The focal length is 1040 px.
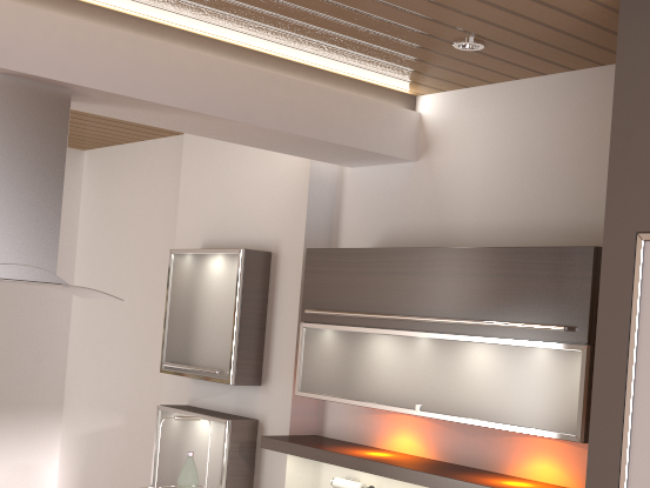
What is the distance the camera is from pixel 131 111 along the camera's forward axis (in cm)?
365

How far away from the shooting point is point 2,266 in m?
3.19

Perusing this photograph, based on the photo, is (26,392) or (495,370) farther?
(26,392)

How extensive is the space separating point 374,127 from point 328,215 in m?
0.63

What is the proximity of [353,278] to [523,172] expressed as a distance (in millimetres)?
750

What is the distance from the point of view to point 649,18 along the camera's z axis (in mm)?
2761

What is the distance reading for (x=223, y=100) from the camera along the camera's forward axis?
3641mm

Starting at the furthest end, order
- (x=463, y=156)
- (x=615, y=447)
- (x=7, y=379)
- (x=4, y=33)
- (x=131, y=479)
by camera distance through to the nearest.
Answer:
(x=7, y=379), (x=131, y=479), (x=463, y=156), (x=4, y=33), (x=615, y=447)

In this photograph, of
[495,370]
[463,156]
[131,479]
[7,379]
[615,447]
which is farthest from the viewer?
[7,379]

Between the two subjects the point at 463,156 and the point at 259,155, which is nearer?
the point at 463,156

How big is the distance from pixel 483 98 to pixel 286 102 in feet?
2.52

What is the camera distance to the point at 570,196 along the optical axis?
3629mm

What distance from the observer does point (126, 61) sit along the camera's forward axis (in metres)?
3.40

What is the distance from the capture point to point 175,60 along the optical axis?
139 inches

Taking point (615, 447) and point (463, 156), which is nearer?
point (615, 447)

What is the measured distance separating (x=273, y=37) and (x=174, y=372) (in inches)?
75.7

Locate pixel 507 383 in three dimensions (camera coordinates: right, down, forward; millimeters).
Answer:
(591, 454, 3357)

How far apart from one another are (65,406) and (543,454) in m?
3.66

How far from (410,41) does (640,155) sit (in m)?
1.03

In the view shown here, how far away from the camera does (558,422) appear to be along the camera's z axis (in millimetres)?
3184

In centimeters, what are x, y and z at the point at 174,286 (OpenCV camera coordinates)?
(-72, 20, 497)

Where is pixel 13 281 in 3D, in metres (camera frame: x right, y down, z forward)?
(-0.96, 0.12, 3.24)

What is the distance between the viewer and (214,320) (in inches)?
184
